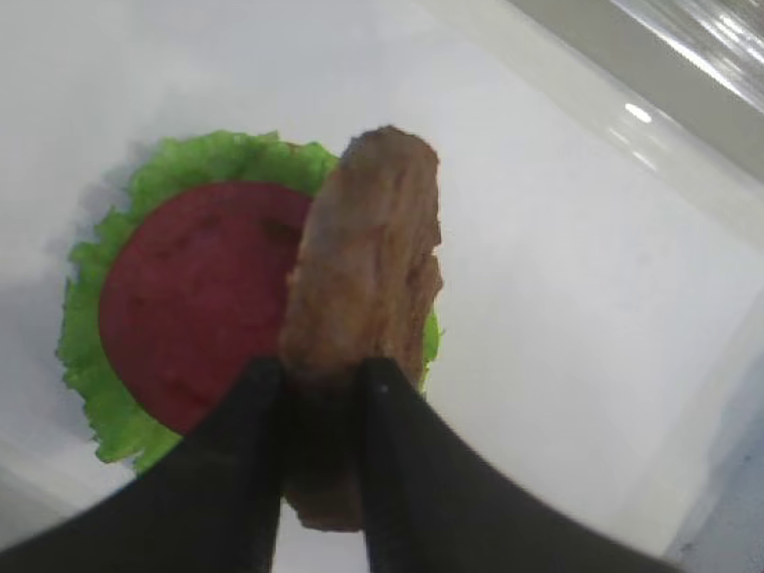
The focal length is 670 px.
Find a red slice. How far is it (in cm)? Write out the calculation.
Position in the image: (198, 307)
Edges: (165, 424), (220, 184)
Size in the image = sqrt((220 - 165)**2 + (424 - 184)**2) = 246 px
Real size ~ 7.8 cm
Distance from the camera = focal length * real size / size in the image = 670 * 7.8 / 246 = 21.2 cm
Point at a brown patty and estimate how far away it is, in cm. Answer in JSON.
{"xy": [363, 293], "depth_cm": 11.5}
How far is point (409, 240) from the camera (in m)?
0.133
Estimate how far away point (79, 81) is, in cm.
22.6
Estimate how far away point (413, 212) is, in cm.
13.1
